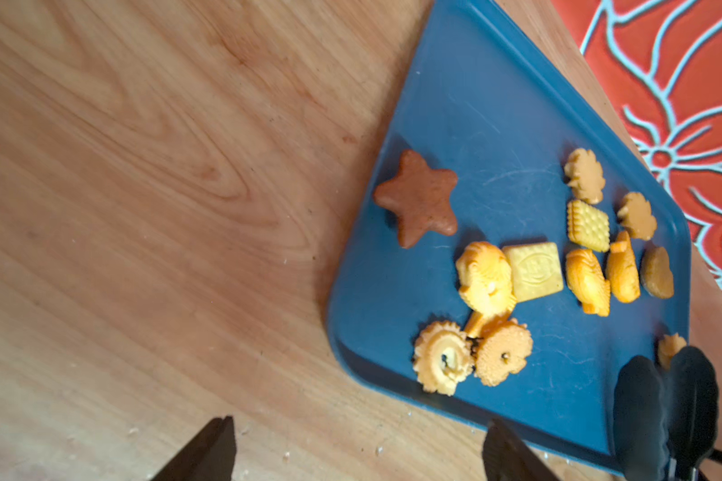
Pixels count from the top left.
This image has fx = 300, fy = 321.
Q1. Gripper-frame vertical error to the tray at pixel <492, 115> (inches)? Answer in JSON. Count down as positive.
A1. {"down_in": -3.0}

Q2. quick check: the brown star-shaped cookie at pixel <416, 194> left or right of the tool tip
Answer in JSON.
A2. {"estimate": "right"}

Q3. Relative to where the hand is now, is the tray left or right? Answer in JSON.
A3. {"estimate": "right"}

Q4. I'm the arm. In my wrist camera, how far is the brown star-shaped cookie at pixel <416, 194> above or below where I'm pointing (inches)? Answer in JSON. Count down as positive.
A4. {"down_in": -1.7}

